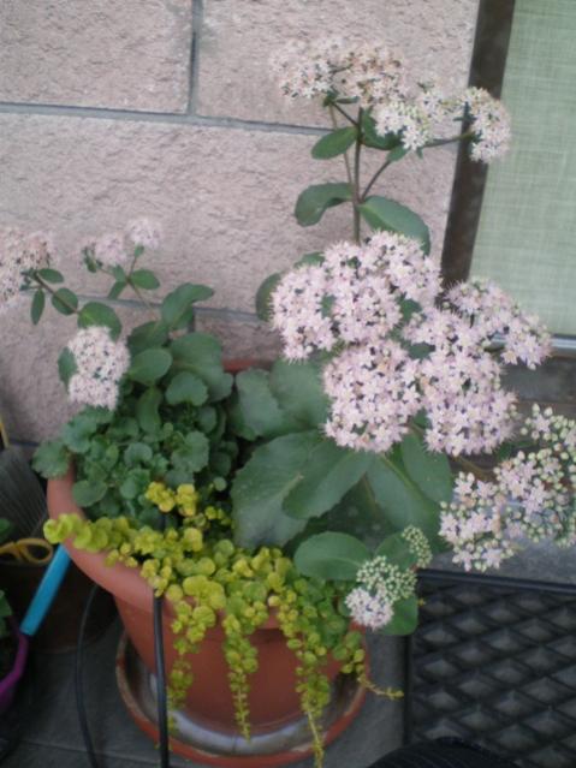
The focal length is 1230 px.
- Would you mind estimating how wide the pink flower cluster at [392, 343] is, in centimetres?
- 20.4 cm
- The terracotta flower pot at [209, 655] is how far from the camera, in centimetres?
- 108.2 cm
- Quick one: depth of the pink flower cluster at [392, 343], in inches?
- 37.0 in
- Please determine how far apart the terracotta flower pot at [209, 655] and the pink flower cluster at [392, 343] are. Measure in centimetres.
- 33.9 cm
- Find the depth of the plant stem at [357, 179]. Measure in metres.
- 1.062 m
